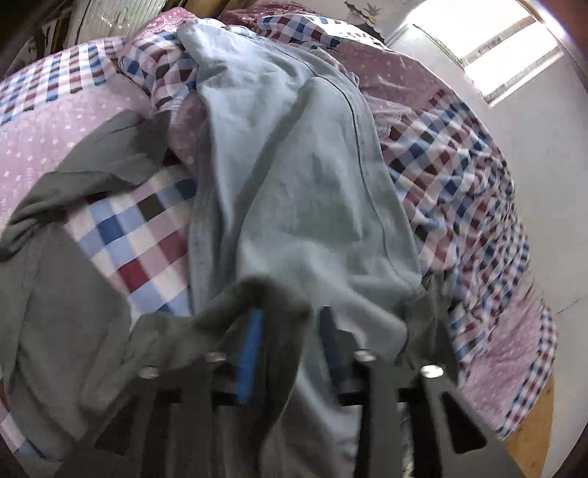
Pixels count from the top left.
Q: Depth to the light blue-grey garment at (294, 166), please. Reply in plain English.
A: Maybe 208mm.
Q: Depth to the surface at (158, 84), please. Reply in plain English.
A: Maybe 196mm.
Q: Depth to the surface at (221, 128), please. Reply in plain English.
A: Maybe 189mm.
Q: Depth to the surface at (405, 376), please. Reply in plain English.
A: Maybe 64mm.
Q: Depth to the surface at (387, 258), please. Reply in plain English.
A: Maybe 263mm.
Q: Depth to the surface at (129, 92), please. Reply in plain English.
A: Maybe 203mm.
